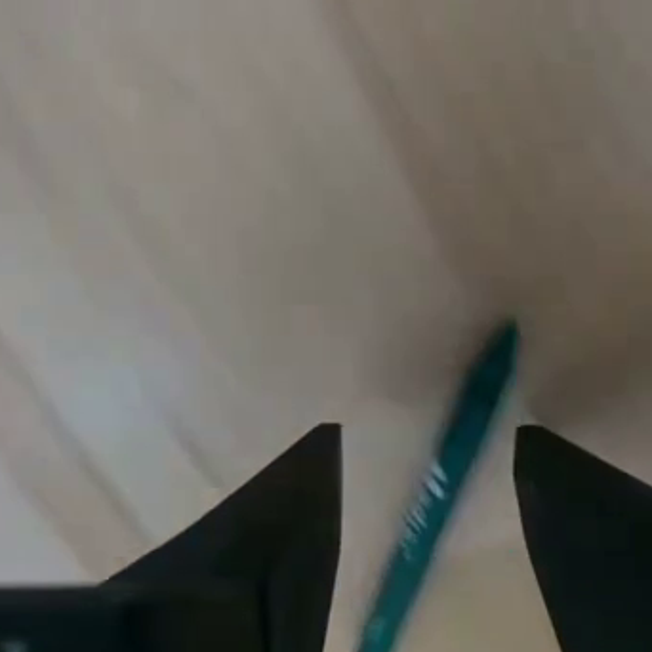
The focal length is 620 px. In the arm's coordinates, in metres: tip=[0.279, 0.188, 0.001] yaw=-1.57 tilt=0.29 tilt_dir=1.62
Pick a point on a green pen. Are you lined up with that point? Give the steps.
Green pen: pixel (439, 500)
Spot straight below the gripper: (449, 424)
Offset right in the picture ≈ -0.001 m
Offset up in the picture ≈ -0.017 m
Picture right, in the arm's axes = (cos(yaw), sin(yaw)) = (cos(-1.57), sin(-1.57)) = (0.001, -1.000)
Picture up, in the arm's axes = (-sin(yaw), cos(yaw)) = (1.000, 0.001)
Move = offset right × picture right + offset up × picture up = -0.001 × (0.001, -1.000) + (-0.017) × (1.000, 0.001) = (-0.017, 0.001) m
New position = tip + move = (0.279, 0.188) + (-0.017, 0.001) = (0.262, 0.189) m
Distance to move = √((-0.017)² + 0.001²) = 0.017 m
Lined up (within 0.02 m)? 0.017 < 0.02, so yes
